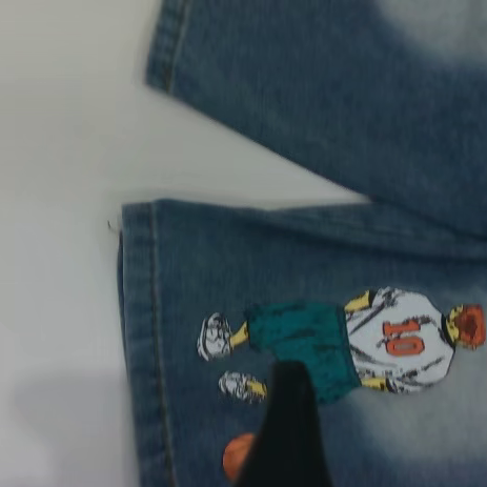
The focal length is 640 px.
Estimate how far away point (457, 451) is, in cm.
35.0
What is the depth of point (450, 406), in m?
0.357
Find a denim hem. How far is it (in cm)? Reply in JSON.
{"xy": [138, 263], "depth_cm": 34.6}
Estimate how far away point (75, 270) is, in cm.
34.0
